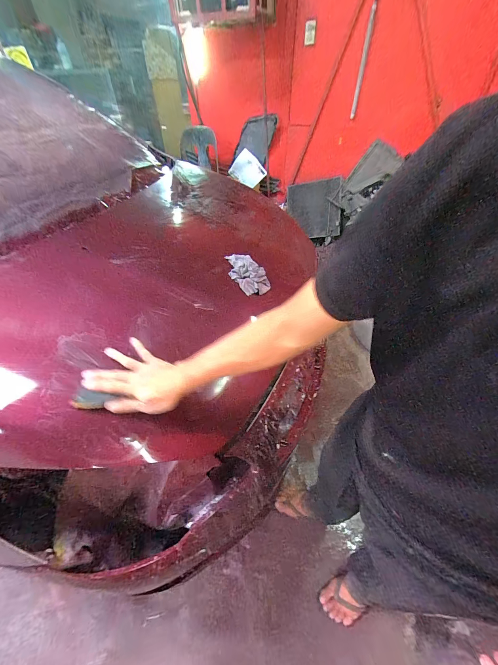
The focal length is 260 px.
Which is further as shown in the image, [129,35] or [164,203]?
[129,35]

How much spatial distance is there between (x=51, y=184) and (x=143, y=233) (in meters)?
0.343

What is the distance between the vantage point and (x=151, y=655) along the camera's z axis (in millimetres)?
847

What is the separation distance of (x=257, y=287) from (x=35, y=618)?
1274 mm

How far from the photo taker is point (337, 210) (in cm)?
199.3

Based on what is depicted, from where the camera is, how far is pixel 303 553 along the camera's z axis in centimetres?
104.2

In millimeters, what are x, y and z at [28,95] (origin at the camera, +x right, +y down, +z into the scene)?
(-708, -760, 849)

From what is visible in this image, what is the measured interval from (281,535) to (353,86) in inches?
100.82

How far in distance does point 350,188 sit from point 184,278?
169.6 centimetres

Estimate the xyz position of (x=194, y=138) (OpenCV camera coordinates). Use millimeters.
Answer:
(-369, -1318, 1797)

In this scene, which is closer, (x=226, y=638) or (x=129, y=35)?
(x=226, y=638)

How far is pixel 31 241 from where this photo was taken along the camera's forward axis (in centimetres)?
69.4

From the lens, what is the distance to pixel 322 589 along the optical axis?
0.962 metres

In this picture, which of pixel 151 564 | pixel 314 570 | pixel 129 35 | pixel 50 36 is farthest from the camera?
pixel 50 36

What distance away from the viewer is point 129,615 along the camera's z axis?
2.951 feet

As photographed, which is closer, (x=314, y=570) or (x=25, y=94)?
(x=25, y=94)

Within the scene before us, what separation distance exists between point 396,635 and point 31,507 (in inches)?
45.90

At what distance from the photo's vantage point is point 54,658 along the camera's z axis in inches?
31.76

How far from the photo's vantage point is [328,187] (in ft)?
6.304

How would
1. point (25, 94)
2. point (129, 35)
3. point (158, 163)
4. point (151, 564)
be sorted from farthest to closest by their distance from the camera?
point (129, 35) > point (158, 163) > point (25, 94) > point (151, 564)

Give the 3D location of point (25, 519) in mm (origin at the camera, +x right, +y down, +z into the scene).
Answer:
(-470, 392, 557)

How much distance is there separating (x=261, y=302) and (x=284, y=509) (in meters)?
0.893

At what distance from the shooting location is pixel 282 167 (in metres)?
2.104
